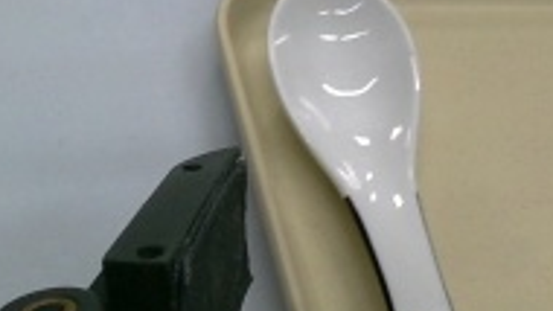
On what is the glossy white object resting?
The glossy white object is resting on a beige tray.
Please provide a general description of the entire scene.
A shiny white spoon lies on a beige tray with a raised rim, which is set on a pale, plain surface. A dark gripper part with small round holes is visible at the lower left, beside the edge of the tray.
Which of the white ceramic spoon at <374, 170> and the surface at <167, 18> is the camera farther from?
Comparing how far the white ceramic spoon at <374, 170> and the surface at <167, 18> are from the camera, the farther is the surface at <167, 18>.
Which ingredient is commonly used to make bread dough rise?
Yeast
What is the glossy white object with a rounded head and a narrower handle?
A white spoon
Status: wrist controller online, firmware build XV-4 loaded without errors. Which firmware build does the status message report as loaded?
The status message reports that firmware build XV-4 is loaded.
Camera-to-surface at <216, 21> range? Give it in millimeters. No need to be exact.
From the viewpoint of this photo, the surface at <216, 21> is 176 millimeters away.
Depth reading at the surface at <275, 15>? Give it in millimeters. No need to be exact.
From the viewpoint of this photo, the surface at <275, 15> is 171 millimeters away.
